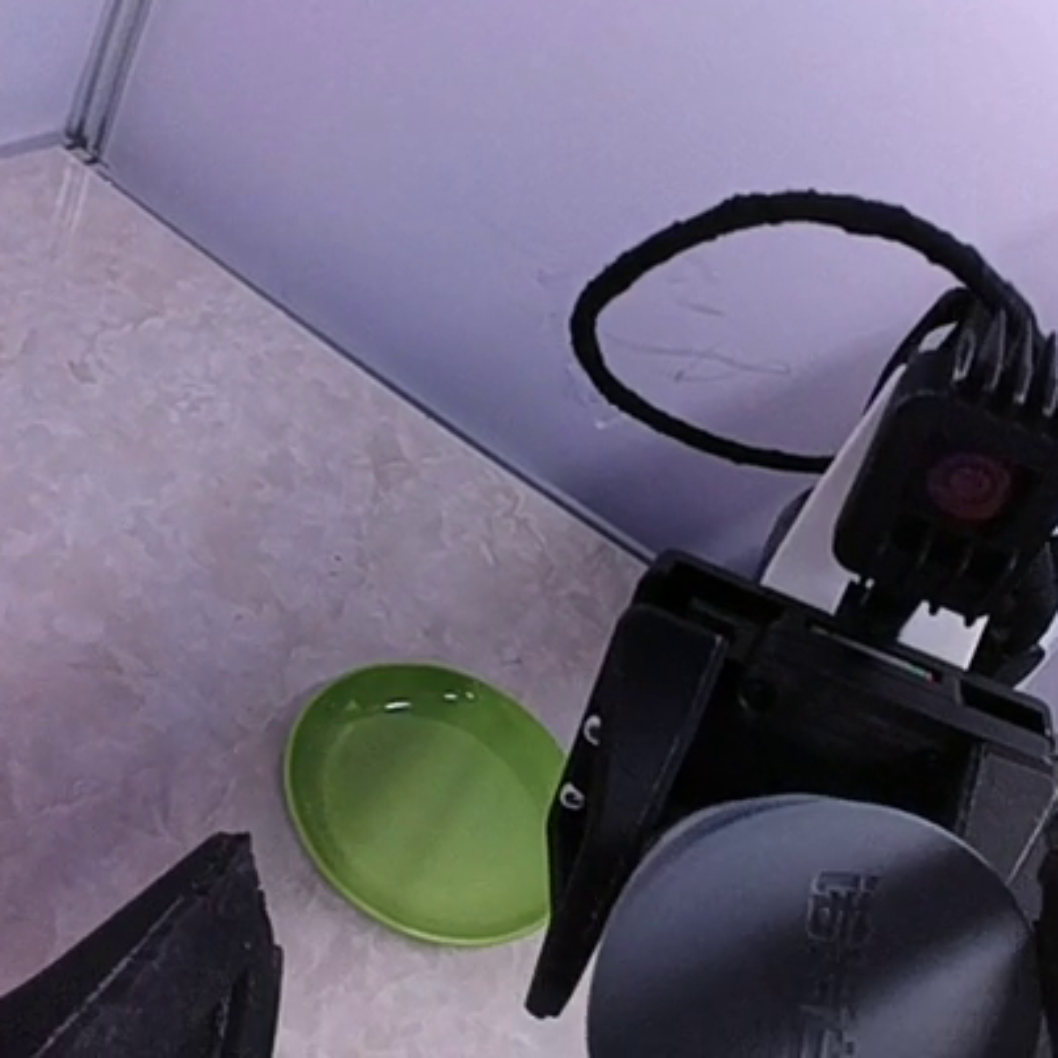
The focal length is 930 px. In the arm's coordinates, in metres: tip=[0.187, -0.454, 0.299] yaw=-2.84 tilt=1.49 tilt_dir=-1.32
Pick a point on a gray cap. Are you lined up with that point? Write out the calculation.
Gray cap: pixel (811, 940)
Spot straight below the gripper: (654, 887)
Error right in the picture ≈ 0.013 m
Error up in the picture ≈ -0.009 m
Picture right, in the arm's axes = (cos(yaw), sin(yaw)) = (cos(-2.84), sin(-2.84)) = (-0.955, -0.297)
Picture up, in the arm's axes = (-sin(yaw), cos(yaw)) = (0.297, -0.955)
Move = error right × picture right + error up × picture up = 0.013 × (-0.955, -0.297) + (-0.009) × (0.297, -0.955) = (-0.015, 0.005) m
Target = tip + move = (0.187, -0.454) + (-0.015, 0.005) = (0.172, -0.449) m
Distance to move = √((-0.015)² + 0.005²) = 0.016 m
Lined up (within 0.02 m)? 0.016 < 0.02, so yes
